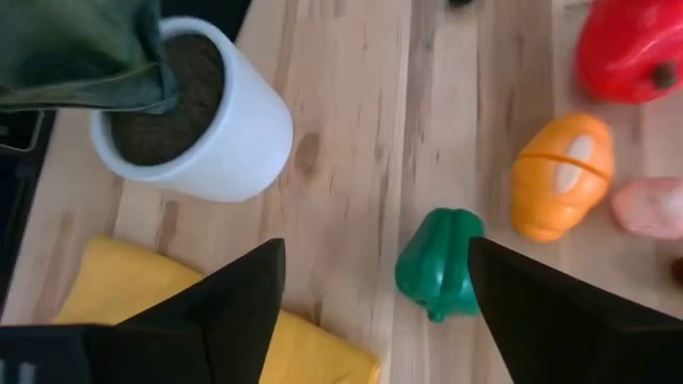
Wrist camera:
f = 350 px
1. How far forward is the green toy pepper, measured from the fingertips along where the gripper points?
4.5cm
2. quick check: the green toy pepper left or right of the tool tip
right
